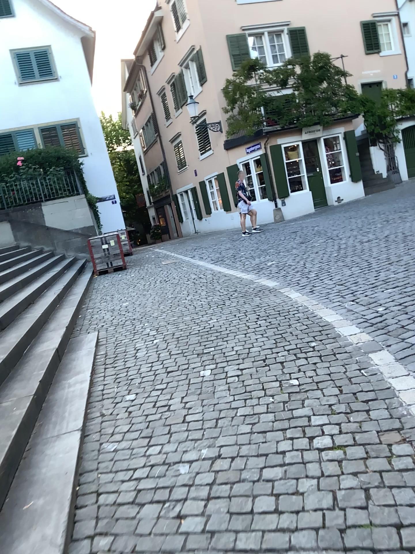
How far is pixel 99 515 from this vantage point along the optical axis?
205cm

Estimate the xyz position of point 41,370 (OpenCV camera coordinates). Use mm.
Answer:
(-1391, 833, 3861)

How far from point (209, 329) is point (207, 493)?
2.62m

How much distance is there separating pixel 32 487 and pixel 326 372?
1890mm

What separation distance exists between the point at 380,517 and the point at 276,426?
0.83 m

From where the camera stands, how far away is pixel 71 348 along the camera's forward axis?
4.69 meters

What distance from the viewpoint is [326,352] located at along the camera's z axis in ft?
11.2

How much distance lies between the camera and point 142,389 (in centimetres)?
340

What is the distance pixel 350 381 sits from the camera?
9.45 ft

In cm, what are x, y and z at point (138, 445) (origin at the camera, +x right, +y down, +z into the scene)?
(-38, 98, 258)

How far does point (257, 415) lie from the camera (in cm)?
267

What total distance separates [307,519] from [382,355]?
5.48 ft

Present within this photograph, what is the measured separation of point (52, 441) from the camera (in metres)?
2.74

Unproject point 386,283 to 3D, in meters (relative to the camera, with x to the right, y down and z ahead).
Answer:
(1.89, 0.13, 4.82)

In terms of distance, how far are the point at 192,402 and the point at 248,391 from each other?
38 centimetres

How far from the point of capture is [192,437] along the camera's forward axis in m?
2.56

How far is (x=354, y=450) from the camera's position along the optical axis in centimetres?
215
